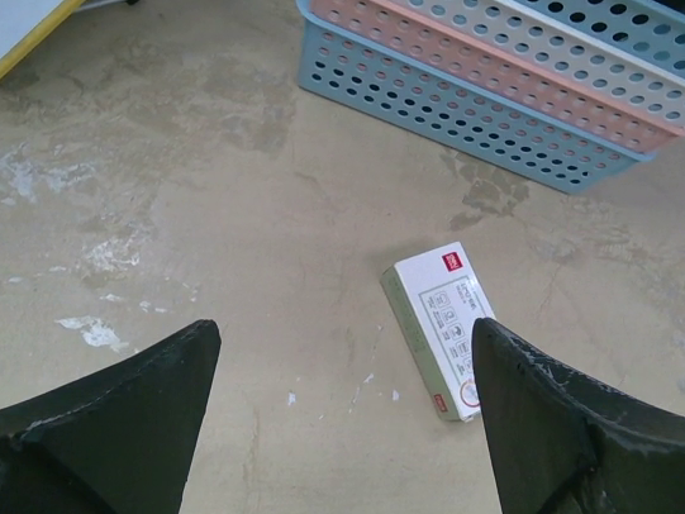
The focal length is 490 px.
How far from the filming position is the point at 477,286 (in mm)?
343

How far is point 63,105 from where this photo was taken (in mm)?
352

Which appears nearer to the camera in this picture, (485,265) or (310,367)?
(310,367)

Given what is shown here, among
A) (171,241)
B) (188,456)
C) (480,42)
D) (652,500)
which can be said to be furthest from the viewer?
(171,241)

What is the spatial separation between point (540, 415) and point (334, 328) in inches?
10.21

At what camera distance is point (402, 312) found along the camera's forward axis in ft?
1.135

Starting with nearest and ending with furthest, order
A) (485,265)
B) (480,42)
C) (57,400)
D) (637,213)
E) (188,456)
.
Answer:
(57,400), (188,456), (480,42), (485,265), (637,213)

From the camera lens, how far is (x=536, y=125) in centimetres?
35.9

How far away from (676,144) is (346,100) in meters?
0.369

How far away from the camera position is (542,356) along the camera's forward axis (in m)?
0.109

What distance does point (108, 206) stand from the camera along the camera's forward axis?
336mm

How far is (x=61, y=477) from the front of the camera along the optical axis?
74mm

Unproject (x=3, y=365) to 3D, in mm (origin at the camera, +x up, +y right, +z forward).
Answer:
(-62, -194, 291)

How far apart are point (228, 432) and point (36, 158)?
22.0cm

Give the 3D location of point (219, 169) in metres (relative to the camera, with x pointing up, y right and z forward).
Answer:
(0.064, -0.089, 0.364)

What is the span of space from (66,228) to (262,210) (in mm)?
126

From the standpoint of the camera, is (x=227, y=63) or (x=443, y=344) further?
(x=227, y=63)

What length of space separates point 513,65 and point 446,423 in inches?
9.70

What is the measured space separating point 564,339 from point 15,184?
0.410 metres

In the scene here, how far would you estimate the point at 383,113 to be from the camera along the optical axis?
1.302 ft

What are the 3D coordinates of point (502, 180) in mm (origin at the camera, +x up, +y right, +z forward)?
(67, 141, 425)

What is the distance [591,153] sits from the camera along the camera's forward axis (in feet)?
1.210

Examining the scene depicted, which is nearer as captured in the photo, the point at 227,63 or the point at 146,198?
the point at 146,198
